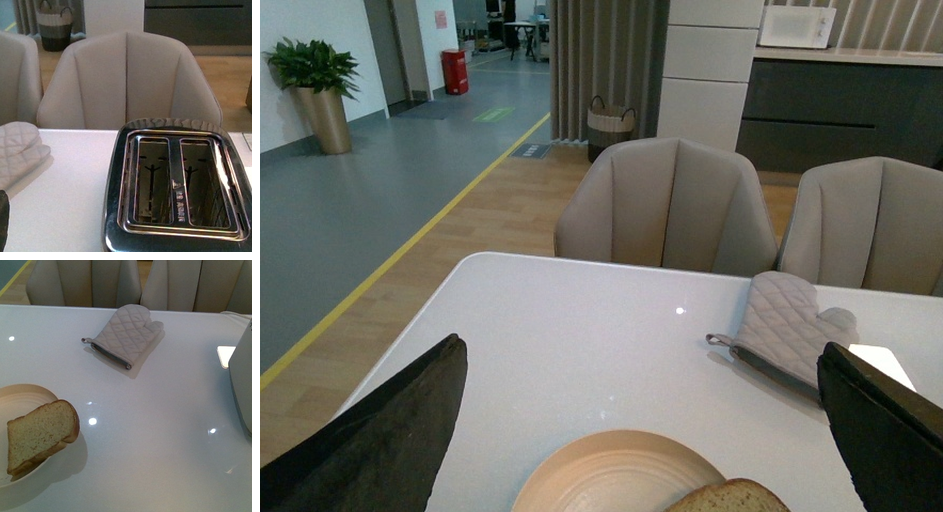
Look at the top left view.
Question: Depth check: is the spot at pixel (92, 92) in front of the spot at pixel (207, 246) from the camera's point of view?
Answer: No.

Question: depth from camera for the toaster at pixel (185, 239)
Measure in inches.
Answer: 10.6

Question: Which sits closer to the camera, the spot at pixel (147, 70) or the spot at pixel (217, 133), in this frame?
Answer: spot at pixel (217, 133)

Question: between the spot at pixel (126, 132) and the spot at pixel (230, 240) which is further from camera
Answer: spot at pixel (126, 132)

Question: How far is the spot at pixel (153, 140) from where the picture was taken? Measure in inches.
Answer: 16.1

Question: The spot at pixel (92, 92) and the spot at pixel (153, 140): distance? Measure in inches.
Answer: 20.1

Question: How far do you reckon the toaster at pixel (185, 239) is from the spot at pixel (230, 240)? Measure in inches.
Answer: 1.5

